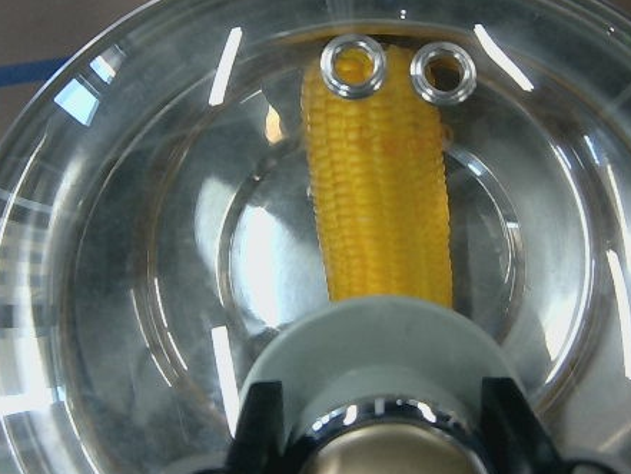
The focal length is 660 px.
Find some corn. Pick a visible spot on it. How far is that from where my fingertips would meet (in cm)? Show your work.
Where the fingertips would meet: at (381, 414), depth ≈ 16.0 cm
Corn: at (374, 149), depth ≈ 22.9 cm
Ahead = object depth − fingertip depth = 22.9 − 16.0 = 6.9 cm
Right of the fingertips ≈ 0.2 cm
Down from the fingertips ≈ -6.6 cm
Straight-line distance = √(ahead² + right² + down²) = √(6.9² + 0.2² + (-6.6)²) = 9.6 cm
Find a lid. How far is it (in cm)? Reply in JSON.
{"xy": [138, 249], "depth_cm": 25.0}
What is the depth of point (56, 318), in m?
0.215
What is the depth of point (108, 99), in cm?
19.2
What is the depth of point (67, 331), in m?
0.220
